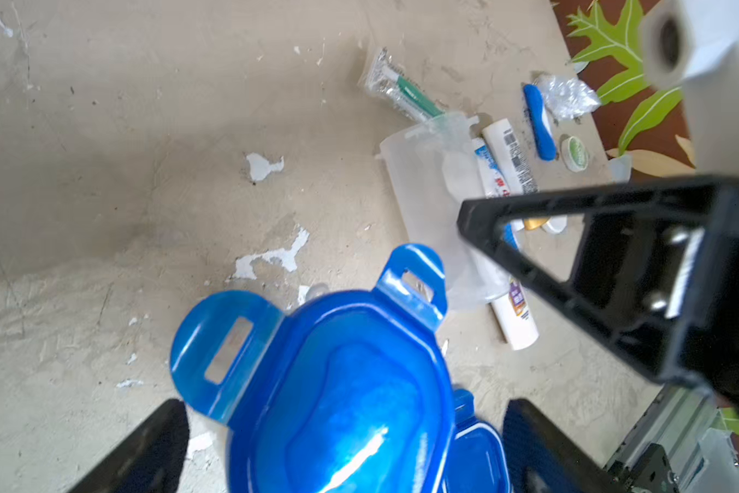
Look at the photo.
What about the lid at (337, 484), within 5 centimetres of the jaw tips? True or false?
true
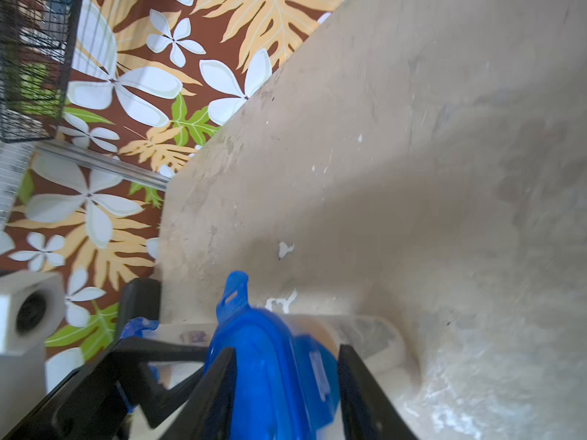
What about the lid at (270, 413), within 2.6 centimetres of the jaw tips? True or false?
false
